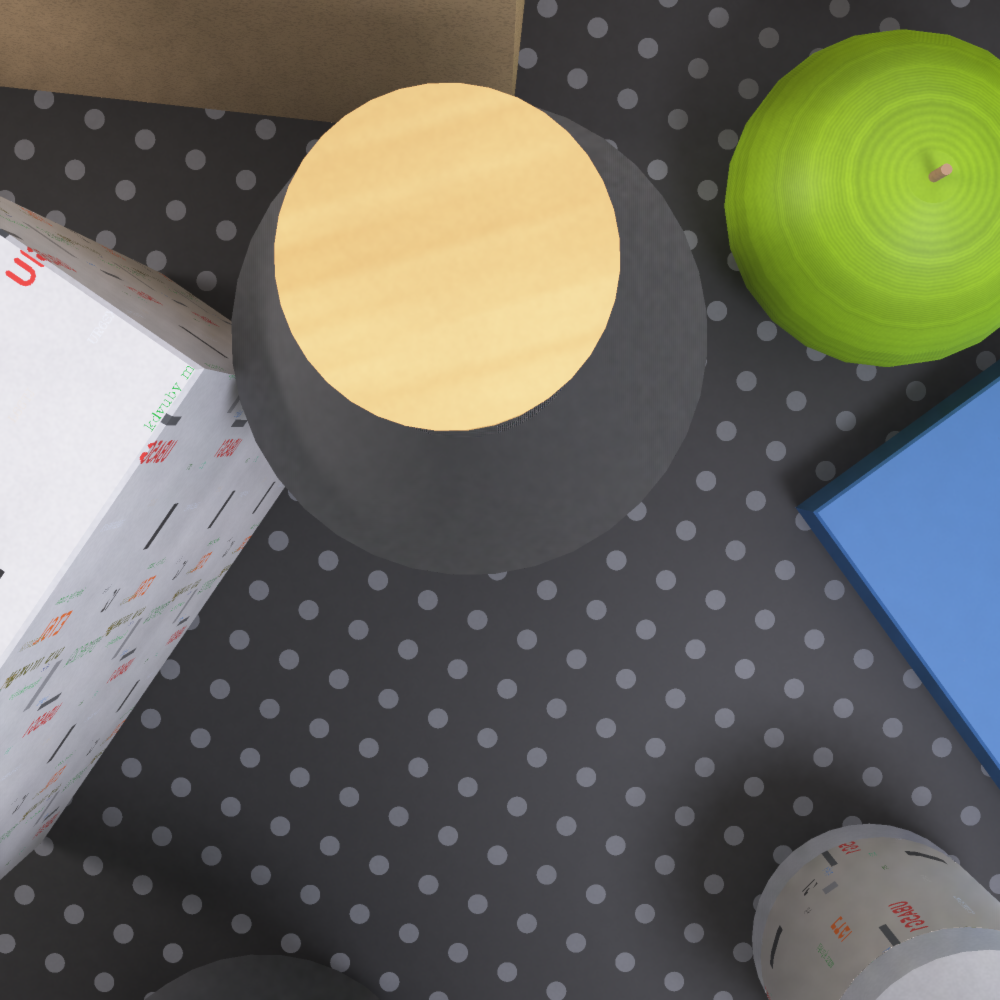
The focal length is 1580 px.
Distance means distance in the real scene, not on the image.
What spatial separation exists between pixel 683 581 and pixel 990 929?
0.13 m

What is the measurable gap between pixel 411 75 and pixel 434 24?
0.162ft

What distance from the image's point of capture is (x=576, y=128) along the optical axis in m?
0.25

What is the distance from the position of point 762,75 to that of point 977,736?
188 mm

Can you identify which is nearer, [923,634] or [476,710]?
[923,634]

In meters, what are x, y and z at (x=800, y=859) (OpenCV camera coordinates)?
(0.083, 0.099, 0.434)

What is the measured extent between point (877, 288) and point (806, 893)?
15.8cm

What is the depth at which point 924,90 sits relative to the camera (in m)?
0.36

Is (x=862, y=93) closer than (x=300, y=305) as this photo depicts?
No

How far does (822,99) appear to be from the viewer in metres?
0.37

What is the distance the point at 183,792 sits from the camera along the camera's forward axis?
0.44 m

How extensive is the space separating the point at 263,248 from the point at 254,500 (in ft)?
0.51

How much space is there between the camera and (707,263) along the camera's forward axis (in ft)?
1.43

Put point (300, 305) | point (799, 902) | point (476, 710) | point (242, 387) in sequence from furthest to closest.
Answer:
1. point (476, 710)
2. point (799, 902)
3. point (242, 387)
4. point (300, 305)

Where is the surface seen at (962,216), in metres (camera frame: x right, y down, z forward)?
(0.106, -0.065, 0.361)

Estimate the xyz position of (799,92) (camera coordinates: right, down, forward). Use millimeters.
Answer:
(71, -97, 376)

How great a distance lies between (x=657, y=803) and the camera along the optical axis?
44.3 cm

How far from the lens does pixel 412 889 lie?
443mm

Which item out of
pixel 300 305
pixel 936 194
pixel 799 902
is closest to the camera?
pixel 300 305

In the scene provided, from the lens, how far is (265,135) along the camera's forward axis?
1.425 ft

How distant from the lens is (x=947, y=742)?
1.450 feet

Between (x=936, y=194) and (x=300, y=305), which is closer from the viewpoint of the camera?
(x=300, y=305)
